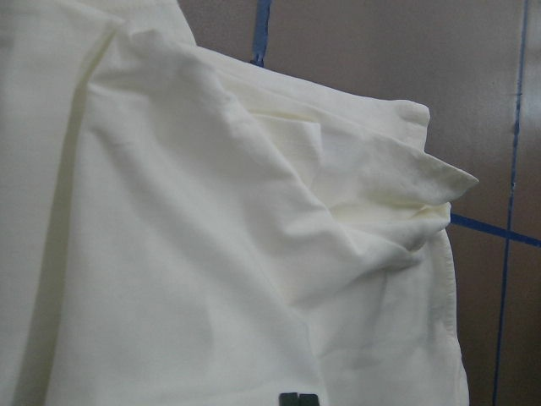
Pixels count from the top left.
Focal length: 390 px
1. Say how much deeper the spot at pixel (290, 52) sits than the spot at pixel (33, 155).
3.5 inches
2. the camera and the spot at pixel (363, 62) more than 5.8 inches apart? (Y/N)
Y
3. Which is nearer to us in this shot, the spot at pixel (431, 252) or the spot at pixel (479, 262)?
the spot at pixel (431, 252)
4. I need the actual distance from the spot at pixel (33, 155) to the spot at pixel (479, 262), not the on-screen one.
16.8 inches
5. Estimate the camera's range to the spot at pixel (195, 106).
7.8 inches
6. From this vantage point, how far off is the spot at pixel (247, 196)?
8.6 inches
